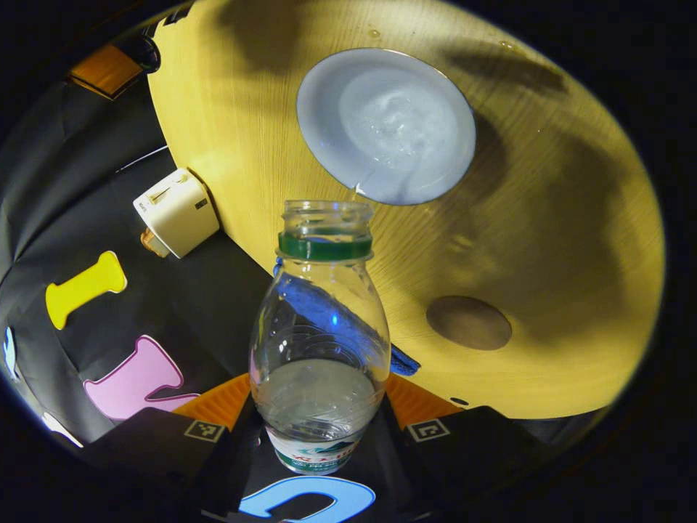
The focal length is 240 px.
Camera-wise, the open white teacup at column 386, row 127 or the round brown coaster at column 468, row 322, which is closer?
open white teacup

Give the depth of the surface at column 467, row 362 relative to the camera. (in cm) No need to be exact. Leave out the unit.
29

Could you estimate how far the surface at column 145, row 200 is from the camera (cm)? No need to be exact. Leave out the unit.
33

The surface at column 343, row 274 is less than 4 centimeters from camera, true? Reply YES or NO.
NO

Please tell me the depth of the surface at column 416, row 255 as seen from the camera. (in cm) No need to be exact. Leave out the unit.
22

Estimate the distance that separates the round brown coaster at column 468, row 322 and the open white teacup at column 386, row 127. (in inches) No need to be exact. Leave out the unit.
9

